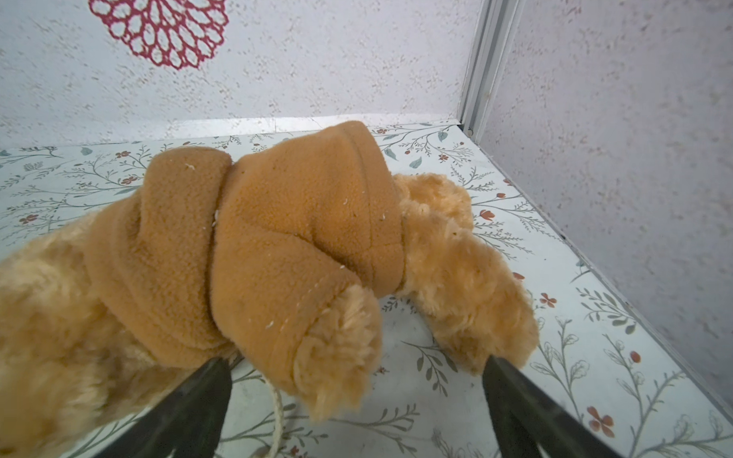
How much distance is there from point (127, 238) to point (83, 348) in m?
0.040

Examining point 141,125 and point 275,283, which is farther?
point 141,125

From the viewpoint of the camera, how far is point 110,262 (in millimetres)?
106

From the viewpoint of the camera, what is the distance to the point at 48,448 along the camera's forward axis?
3.44 inches

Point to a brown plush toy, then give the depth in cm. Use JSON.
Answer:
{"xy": [268, 235], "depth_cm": 11.5}

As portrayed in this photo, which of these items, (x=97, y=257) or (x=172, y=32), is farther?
(x=172, y=32)

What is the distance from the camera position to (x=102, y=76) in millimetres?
363

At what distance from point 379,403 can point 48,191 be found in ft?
1.398

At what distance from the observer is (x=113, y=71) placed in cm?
36.2

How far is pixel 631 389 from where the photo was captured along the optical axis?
0.574ft

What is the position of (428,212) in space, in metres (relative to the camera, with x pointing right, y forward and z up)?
(0.036, 0.157, 0.009)

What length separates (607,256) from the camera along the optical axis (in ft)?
0.951

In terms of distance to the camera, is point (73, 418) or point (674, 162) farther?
point (674, 162)

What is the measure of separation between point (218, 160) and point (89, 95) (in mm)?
432

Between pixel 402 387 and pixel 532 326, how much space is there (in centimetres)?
8.4

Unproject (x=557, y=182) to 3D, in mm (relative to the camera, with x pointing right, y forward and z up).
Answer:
(238, 340, 55)

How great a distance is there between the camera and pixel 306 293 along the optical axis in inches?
3.76

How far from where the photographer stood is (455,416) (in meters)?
0.162
